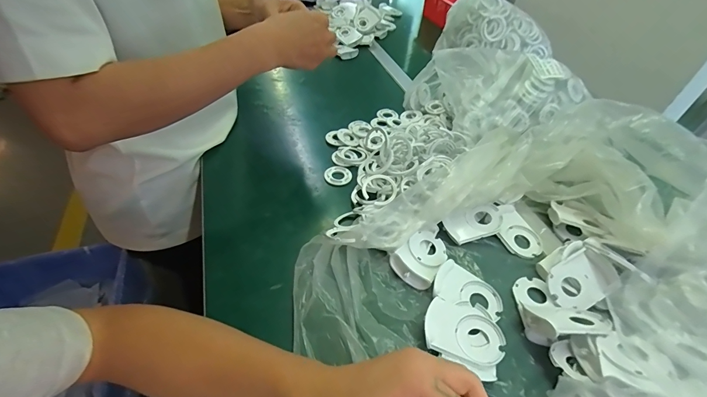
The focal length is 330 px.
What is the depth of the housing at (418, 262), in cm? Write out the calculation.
Edges: (391, 267), (438, 228)
Actual span ≈ 8.0 cm
Span in the image = sqrt((438 - 391)^2 + (267 - 228)^2) = 61 px
Distance from the camera = focal length * actual span / span in the image = 330 * 8.0 / 61 = 43.3 cm
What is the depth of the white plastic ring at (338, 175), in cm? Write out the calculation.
Edges: (323, 175), (352, 175)
Actual span ≈ 4.7 cm
Span in the image = 352 - 323 = 29 px
Distance from the camera = focal length * actual span / span in the image = 330 * 4.7 / 29 = 53.5 cm
